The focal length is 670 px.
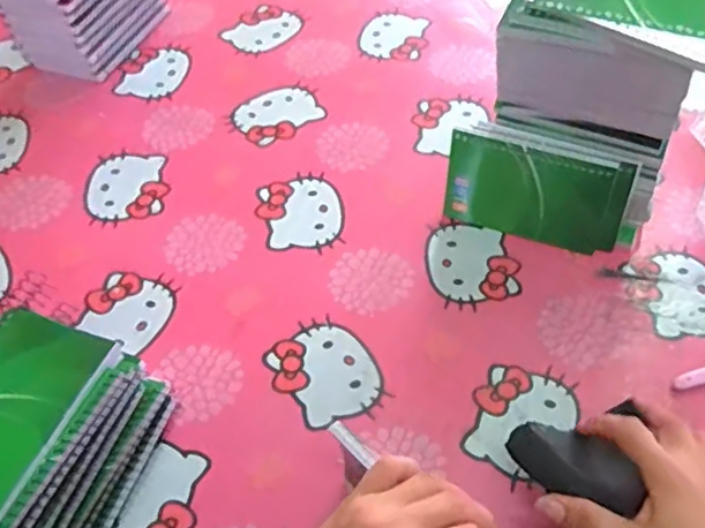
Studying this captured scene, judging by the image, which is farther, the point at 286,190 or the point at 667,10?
the point at 286,190

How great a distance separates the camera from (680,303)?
1.606 feet

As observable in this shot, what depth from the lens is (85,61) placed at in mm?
716

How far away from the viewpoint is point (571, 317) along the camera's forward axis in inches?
19.51

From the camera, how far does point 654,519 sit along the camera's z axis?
0.34m

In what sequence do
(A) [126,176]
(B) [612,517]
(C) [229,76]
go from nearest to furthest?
1. (B) [612,517]
2. (A) [126,176]
3. (C) [229,76]

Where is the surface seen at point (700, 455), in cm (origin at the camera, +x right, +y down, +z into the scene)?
(20.7, 11.4, 37.2)

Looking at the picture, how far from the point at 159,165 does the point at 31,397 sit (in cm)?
28.9

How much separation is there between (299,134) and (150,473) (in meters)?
0.33

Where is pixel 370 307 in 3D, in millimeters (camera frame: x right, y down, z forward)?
(16, 34, 529)

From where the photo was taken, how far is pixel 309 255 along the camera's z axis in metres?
0.57

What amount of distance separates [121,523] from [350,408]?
163 mm

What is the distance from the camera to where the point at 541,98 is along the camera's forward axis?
1.579 ft

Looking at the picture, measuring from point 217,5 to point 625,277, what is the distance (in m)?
0.55

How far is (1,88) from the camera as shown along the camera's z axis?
2.452 ft

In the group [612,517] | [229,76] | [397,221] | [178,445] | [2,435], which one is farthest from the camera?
[229,76]

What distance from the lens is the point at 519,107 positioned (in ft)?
1.65

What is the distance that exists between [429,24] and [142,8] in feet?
0.99

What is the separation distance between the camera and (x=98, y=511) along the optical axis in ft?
1.44

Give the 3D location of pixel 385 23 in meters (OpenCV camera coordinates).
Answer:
(0.039, -0.260, 0.743)

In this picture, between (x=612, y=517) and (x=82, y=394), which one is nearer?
(x=612, y=517)

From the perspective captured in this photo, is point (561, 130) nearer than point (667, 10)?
No

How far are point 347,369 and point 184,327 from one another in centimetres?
13.4
